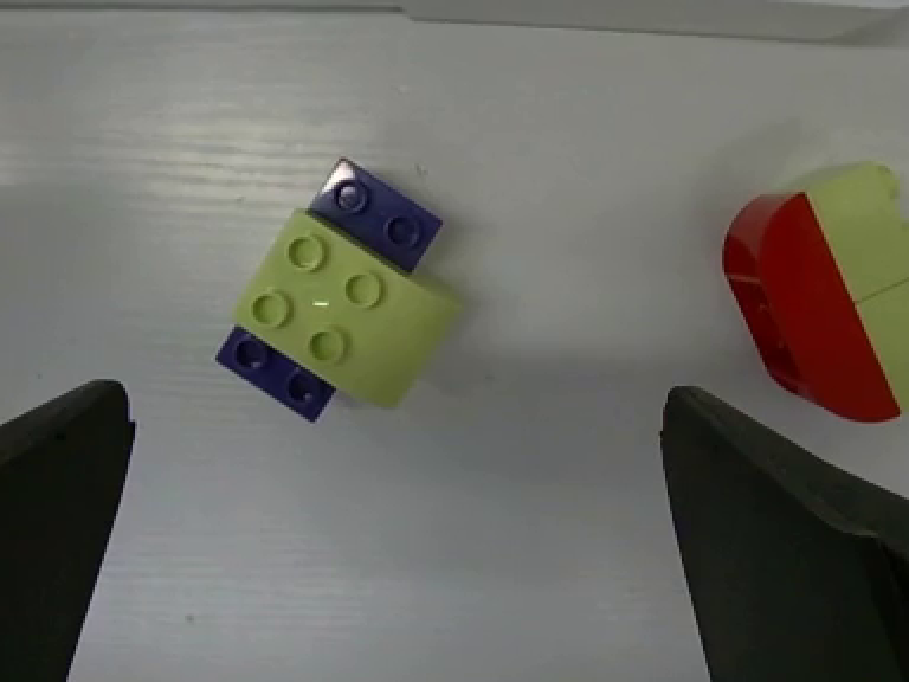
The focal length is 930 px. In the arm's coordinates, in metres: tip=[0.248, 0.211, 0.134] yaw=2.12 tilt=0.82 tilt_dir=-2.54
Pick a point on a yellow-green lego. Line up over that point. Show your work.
Yellow-green lego: at (363, 323)
Spot straight below the gripper: (427, 347)
Gap right in the image ≈ -0.015 m
Gap up in the image ≈ 0.007 m
Image right, in the arm's axes = (cos(yaw), sin(yaw)) = (cos(2.12), sin(2.12)) = (-0.522, 0.853)
Image up, in the arm's axes = (-sin(yaw), cos(yaw)) = (-0.853, -0.522)
Move = gap right × image right + gap up × image up = -0.015 × (-0.522, 0.853) + 0.007 × (-0.853, -0.522) = (0.002, -0.016) m
Goal = tip + move = (0.248, 0.211) + (0.002, -0.016) = (0.250, 0.195) m
Distance to move = √(0.002² + (-0.016)²) = 0.016 m
Lined up to begin with (within 0.02 m)? 0.016 < 0.02, so yes
